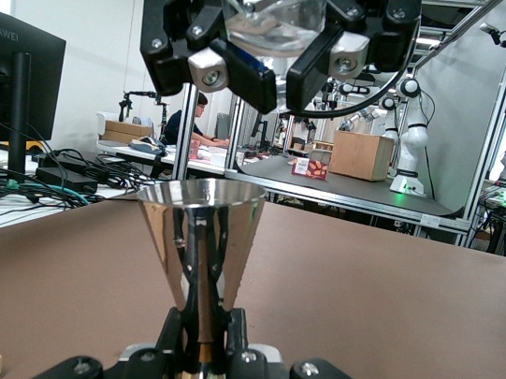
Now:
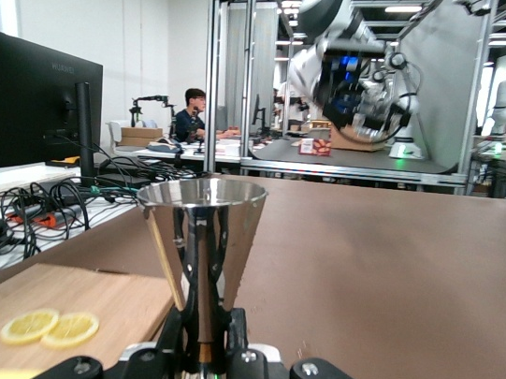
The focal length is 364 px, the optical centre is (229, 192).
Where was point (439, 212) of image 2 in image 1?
[437, 269]
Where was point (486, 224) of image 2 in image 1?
[497, 294]
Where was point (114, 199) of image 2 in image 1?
[38, 199]
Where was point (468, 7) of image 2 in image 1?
[495, 35]
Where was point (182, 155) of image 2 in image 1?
[163, 158]
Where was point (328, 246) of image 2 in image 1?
[280, 307]
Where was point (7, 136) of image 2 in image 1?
out of view
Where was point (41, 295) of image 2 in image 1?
out of view
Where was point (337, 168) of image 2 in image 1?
[330, 195]
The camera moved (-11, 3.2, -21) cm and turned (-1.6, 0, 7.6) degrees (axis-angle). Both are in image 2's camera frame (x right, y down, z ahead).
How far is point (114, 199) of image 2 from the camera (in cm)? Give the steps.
Same point in image 1: (38, 199)
Lens distortion: small
Without the rotation = (38, 199) rotated by (1.6, 0, -7.6) degrees = (40, 214)
Parallax in x = 40 − 114 = -74 px
Pixels from centre = 40 − 229 = -189 px
Depth = (focal length × move right − pixels from centre × move ahead) ÷ parallax = (364 × (-11) − (-189) × (-21)) ÷ (-74) = (-4004 − 3969) ÷ (-74) = -7973 ÷ (-74) = 107.7 cm
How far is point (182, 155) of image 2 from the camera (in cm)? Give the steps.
Same point in image 1: (163, 158)
Lens distortion: small
Without the rotation = (163, 158) rotated by (1.6, 0, -7.6) degrees = (158, 157)
Parallax in x = 158 − 182 = -24 px
Pixels from centre = 158 − 229 = -71 px
Depth = (focal length × move right − pixels from centre × move ahead) ÷ parallax = (364 × (-11) − (-71) × (-21)) ÷ (-24) = (-4004 − 1491) ÷ (-24) = -5495 ÷ (-24) = 229.0 cm
